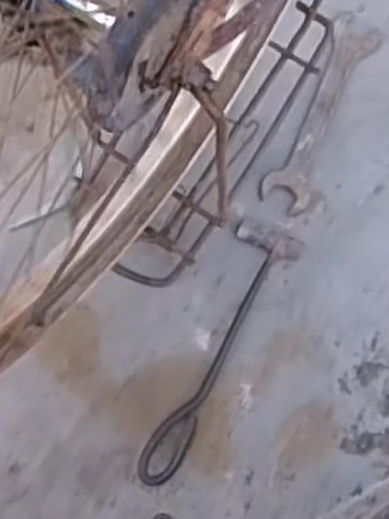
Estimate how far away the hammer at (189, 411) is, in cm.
87.3
